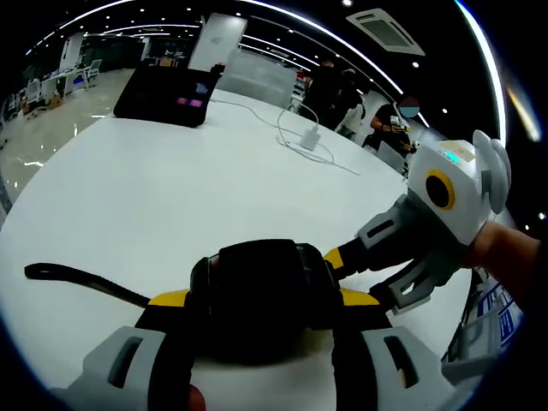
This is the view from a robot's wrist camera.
In this picture, how far from the camera is the case seen at column 266, row 288? Tell me briefly.
=> Close to 7.0 cm.
Work out how far the point at column 261, row 188 is from the camera's viewpoint. Tell me briefly.
=> About 26.4 cm.
How much is the distance from the case seen at column 266, row 288 to the point at column 370, row 68? Tell me briefly.
=> Around 554.6 cm, point to point.
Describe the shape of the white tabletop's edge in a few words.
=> Rounded and curved
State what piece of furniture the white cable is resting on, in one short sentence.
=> The white cable is resting on the white table.
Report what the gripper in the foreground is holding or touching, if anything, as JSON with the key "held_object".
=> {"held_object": "black object with a strap"}
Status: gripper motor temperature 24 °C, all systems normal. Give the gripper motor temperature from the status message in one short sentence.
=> The gripper motor temperature is 24 °C.
